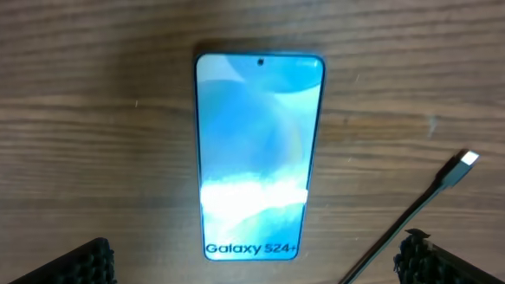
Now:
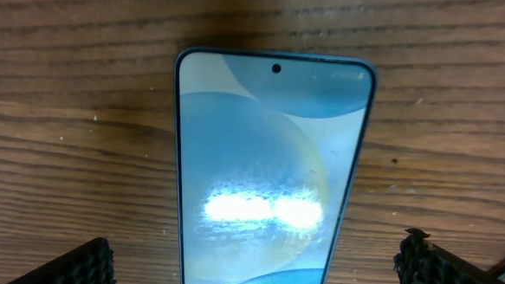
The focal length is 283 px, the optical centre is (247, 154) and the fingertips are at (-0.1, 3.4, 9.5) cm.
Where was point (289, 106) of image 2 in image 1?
[271, 86]
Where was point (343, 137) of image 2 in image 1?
[307, 107]
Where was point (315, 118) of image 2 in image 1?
[289, 92]
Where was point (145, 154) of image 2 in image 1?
[172, 128]
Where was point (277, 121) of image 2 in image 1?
[264, 100]
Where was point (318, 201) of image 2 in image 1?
[294, 155]
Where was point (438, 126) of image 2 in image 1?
[372, 94]
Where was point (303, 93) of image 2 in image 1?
[279, 78]
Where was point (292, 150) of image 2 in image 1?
[274, 119]
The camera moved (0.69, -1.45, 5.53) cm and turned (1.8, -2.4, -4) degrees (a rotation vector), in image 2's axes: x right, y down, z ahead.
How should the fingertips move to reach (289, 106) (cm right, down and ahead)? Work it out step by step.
Match in image 1: (271, 86)
Lens distortion: small
Corrected for the turn = (271, 86) rotated by (-1.8, 2.4, 4) degrees = (287, 97)
Shift in y = 97 - 106 = -9 px, too small to triangulate
Estimated depth ~ 10.8 cm
Right of the camera = (x - centre x) * depth / focal length = (289 - 247) * 10.8 / 283 = 1.6 cm
Down from the camera = (y - centre y) * depth / focal length = (106 - 154) * 10.8 / 283 = -1.8 cm
From the fingertips = (right, down, depth) - fingertips = (1.6, -1.8, 10.8) - (-0.1, 3.4, 9.5) = (1.7, -5.2, 1.3) cm
Between the fingers? no
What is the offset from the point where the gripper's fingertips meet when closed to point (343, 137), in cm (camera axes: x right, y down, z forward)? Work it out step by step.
Match in image 1: (307, 107)
Lens distortion: small
Corrected for the turn = (307, 107) rotated by (-1.8, 2.4, 4) degrees = (322, 120)
Shift in x = 322 - 343 = -21 px
Pixels from centre = 322 - 247 = 75 px
Depth = (focal length * move right - pixels from centre * move ahead) / shift = (283 * 0.69 - 75 * 5.53) / (-21) = (195.27 - 414.75) / (-21) = -219.48 / (-21) = 10.5 cm
Right of the camera = (x - centre x) * depth / focal length = (343 - 247) * 10.5 / 283 = 3.6 cm
Down from the camera = (y - centre y) * depth / focal length = (137 - 154) * 10.5 / 283 = -0.6 cm
From the fingertips = (right, down, depth) - fingertips = (3.6, -0.6, 10.5) - (-0.1, 3.4, 9.5) = (3.7, -4.0, 1.0) cm
Between the fingers? no
